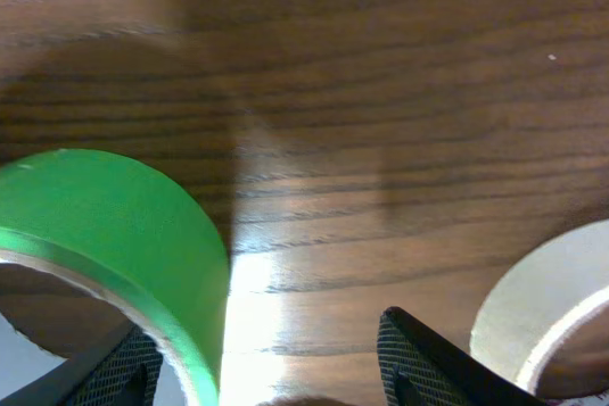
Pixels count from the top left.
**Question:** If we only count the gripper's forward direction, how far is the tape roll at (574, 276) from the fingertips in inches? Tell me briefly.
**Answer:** Close to 0.8 inches.

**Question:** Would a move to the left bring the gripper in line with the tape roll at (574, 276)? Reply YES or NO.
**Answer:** NO

